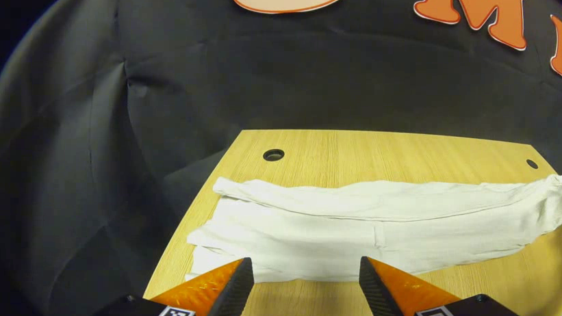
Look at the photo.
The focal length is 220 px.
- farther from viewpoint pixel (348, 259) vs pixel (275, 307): pixel (348, 259)
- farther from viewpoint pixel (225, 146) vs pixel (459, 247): pixel (225, 146)
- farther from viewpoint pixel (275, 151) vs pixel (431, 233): pixel (275, 151)
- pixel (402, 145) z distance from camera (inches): 20.6
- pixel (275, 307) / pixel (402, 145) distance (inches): 20.6
